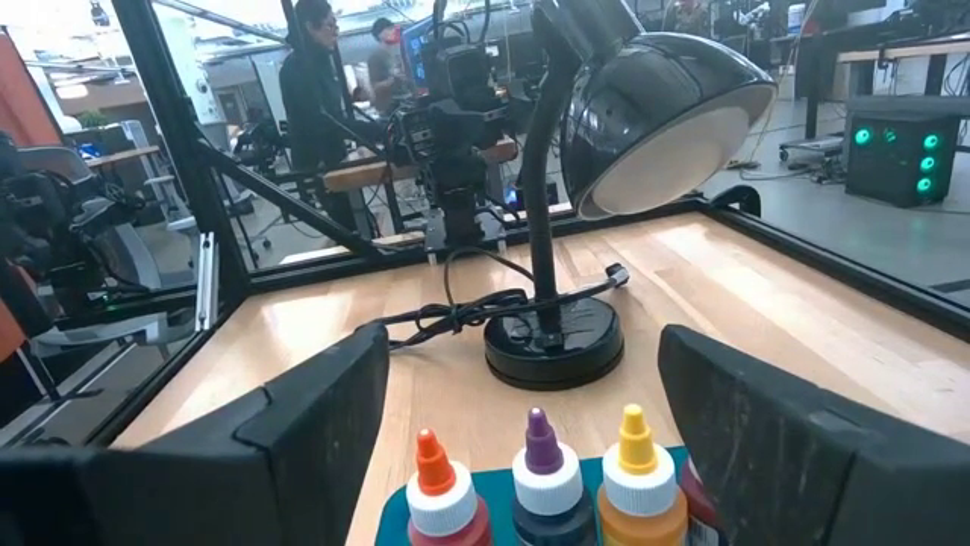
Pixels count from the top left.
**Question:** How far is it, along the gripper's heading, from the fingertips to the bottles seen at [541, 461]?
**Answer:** 0.056 m

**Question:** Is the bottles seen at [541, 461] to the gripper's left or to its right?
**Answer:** right

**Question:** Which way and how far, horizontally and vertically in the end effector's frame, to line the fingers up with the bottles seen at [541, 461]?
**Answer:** 0.012 m to the right, 0.079 m down

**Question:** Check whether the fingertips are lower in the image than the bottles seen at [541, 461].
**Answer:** no

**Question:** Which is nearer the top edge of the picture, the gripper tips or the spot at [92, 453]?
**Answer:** the gripper tips

